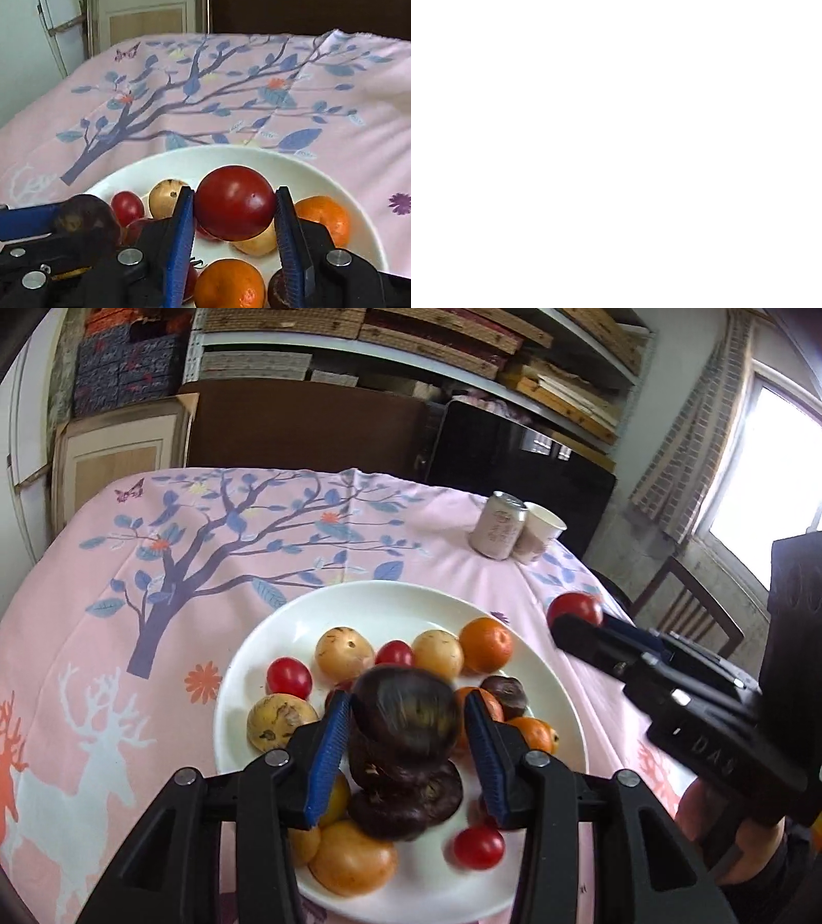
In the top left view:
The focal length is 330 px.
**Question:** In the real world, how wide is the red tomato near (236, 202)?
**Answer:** 2.9 centimeters

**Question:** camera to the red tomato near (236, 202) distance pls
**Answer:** 10.9 centimeters

